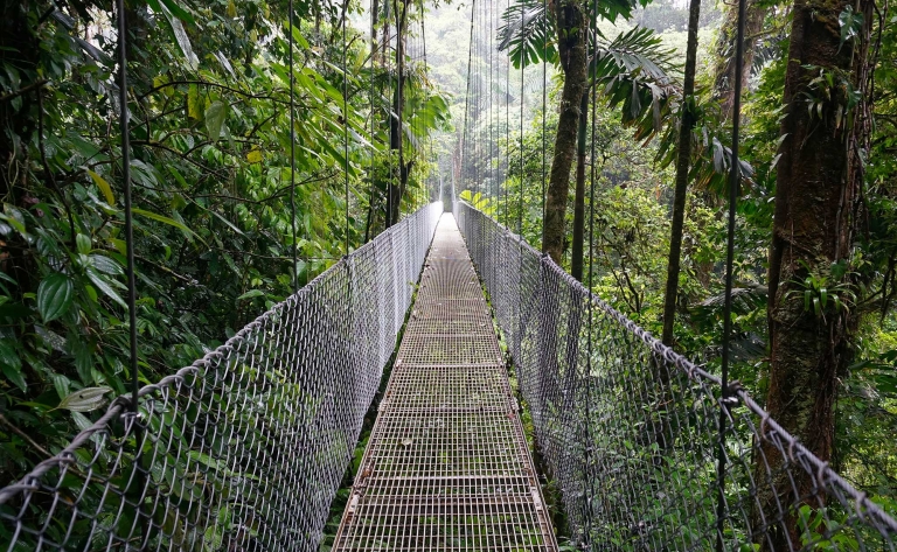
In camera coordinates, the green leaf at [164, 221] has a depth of 216 centimetres.
